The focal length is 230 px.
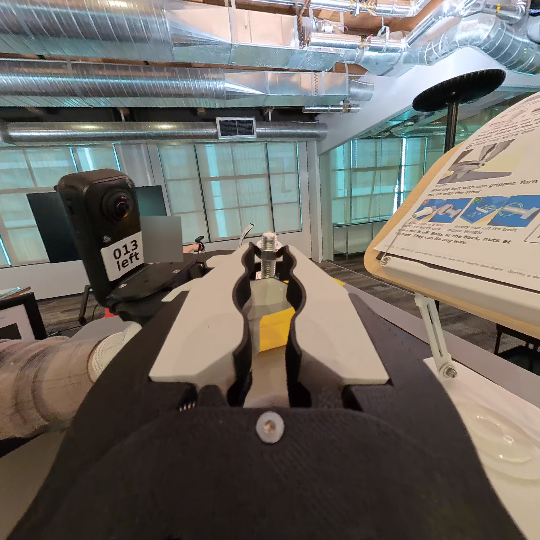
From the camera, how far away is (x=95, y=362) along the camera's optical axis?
21.1cm

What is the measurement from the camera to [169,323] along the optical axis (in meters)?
0.080

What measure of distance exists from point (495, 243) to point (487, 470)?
0.670 feet

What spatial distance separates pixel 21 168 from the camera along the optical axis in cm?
399.5

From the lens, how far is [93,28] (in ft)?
5.960

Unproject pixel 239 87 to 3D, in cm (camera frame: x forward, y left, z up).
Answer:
(279.2, 37.2, 221.0)

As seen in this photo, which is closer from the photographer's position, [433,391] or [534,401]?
[433,391]

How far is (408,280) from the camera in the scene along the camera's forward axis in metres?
0.244

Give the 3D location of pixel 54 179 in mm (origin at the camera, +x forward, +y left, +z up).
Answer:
(3997, 3781, 1571)

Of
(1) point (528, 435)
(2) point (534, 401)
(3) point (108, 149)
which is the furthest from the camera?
(3) point (108, 149)

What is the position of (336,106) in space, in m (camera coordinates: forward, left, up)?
(3.513, -1.015, 2.488)

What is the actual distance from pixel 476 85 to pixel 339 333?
1.857 m

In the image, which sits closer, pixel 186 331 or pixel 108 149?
pixel 186 331

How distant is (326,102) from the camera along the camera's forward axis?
329.1 cm

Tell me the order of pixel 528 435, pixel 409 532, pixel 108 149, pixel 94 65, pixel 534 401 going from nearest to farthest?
pixel 409 532, pixel 528 435, pixel 534 401, pixel 94 65, pixel 108 149

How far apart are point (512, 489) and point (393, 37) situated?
3573 mm

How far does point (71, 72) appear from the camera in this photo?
2.346 metres

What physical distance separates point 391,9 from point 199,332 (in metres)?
3.401

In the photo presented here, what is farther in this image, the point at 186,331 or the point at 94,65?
the point at 94,65

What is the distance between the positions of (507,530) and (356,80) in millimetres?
4364

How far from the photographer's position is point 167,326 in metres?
0.078

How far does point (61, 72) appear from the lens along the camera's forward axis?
2324 millimetres

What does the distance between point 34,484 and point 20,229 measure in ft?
19.770
